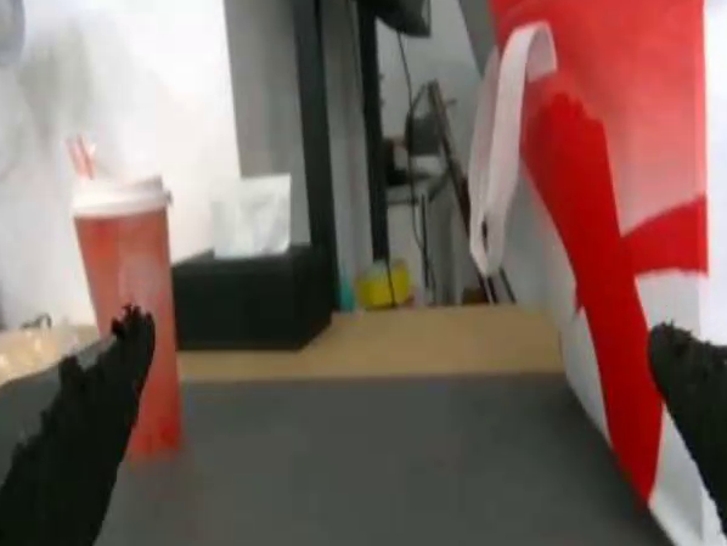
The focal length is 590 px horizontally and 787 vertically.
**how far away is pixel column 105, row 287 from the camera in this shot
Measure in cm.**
Depth: 50.6 centimetres.

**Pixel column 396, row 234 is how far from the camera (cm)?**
Depth: 195.8 centimetres.

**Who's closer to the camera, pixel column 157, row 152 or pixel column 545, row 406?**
Pretty sure it's pixel column 545, row 406.

